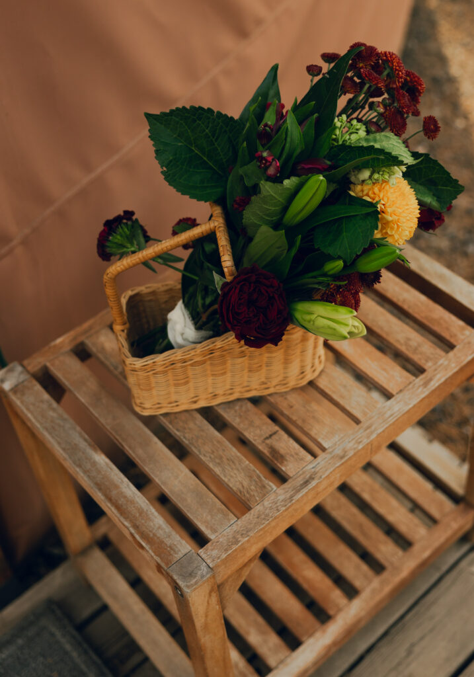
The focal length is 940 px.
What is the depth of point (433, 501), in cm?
142.9
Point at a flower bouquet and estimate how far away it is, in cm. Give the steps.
Position in the image: (276, 229)
Edge pixels: (135, 405), (412, 73)
Span in the image = √((412 − 135)² + (405 − 73)²) = 432 px
Actual span ≈ 45.0 cm
Depth = focal length × actual span ÷ span in the image = 940 × 45.0 ÷ 432 = 97.9 cm
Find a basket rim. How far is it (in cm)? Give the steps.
Position in the image: (188, 348)
Edge pixels: (120, 328), (315, 336)
Span in the image = √((315 − 120)² + (336 − 328)²) = 195 px
Actual span ≈ 21.0 cm
Depth = focal length × actual span ÷ span in the image = 940 × 21.0 ÷ 195 = 101.2 cm
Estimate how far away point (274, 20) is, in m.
1.348
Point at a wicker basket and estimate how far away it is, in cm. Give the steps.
Position in the image: (205, 358)
Edge pixels: (106, 292), (303, 384)
Span in the image = √((303 − 106)² + (384 − 292)²) = 217 px
Actual span ≈ 24.6 cm
Depth = focal length × actual span ÷ span in the image = 940 × 24.6 ÷ 217 = 106.6 cm
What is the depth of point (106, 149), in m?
1.198
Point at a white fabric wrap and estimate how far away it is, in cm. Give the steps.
Position in the image: (184, 328)
Edge pixels: (171, 311), (195, 342)
Span in the image = √((195 − 171)² + (342 − 311)²) = 39 px
Actual span ≈ 4.4 cm
Depth = focal length × actual span ÷ span in the image = 940 × 4.4 ÷ 39 = 106.1 cm
